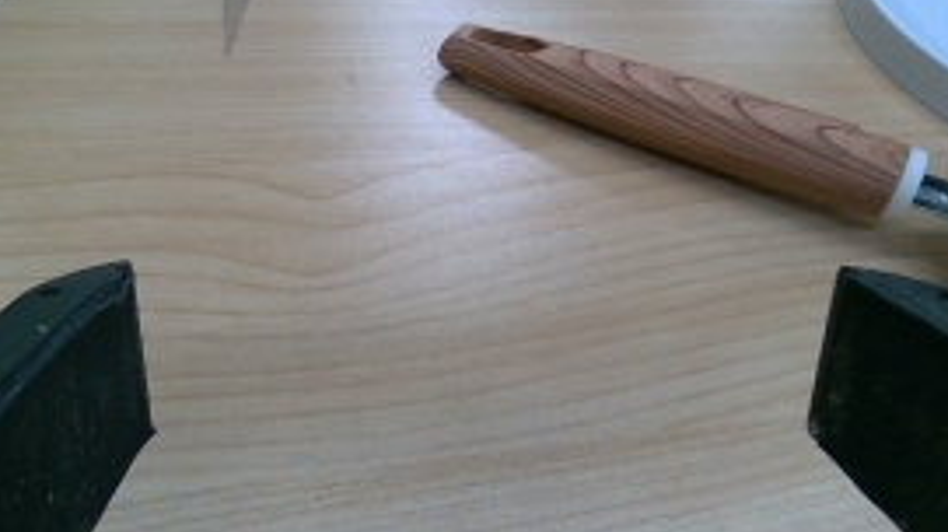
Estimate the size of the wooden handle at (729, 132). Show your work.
Physical size: about 12.1 cm
Edge pixels: (441, 46), (913, 188)
Size in pixels = sqrt((913 - 441)^2 + (188 - 46)^2) = 493 px
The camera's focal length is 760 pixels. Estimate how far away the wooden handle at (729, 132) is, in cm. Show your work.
Distance = focal length * physical size / size in pixels = 760 * 12.1 / 493 = 18.7 cm
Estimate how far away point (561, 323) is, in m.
0.16
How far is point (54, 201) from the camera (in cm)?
17.5
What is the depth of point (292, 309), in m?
0.16
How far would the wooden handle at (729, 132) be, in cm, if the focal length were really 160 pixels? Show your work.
Distance = focal length * physical size / size in pixels = 160 * 12.1 / 493 = 3.9 cm
